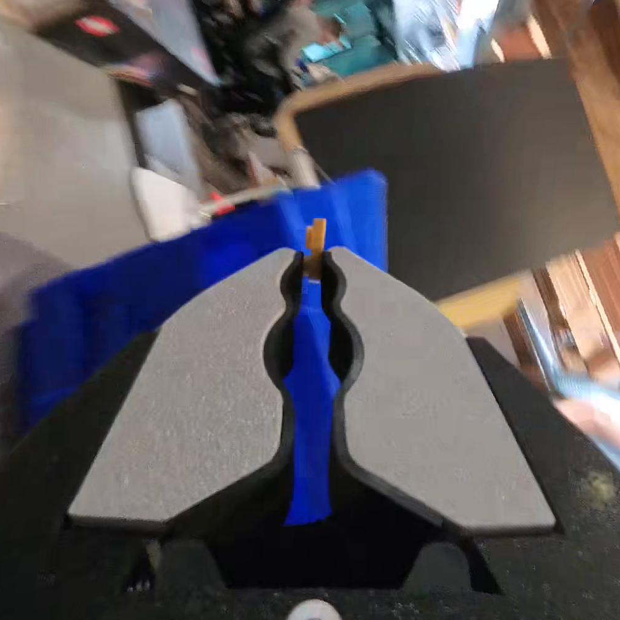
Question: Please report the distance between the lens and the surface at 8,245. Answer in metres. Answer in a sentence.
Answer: The surface at 8,245 sits about 0.307 meters away.

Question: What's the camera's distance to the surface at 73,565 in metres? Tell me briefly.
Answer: Somewhere near 0.060 meters.

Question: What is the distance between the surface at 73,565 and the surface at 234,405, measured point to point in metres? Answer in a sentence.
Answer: That's roughly 0.030 meters.

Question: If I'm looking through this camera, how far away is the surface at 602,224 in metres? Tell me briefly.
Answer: About 0.688 meters from the camera.

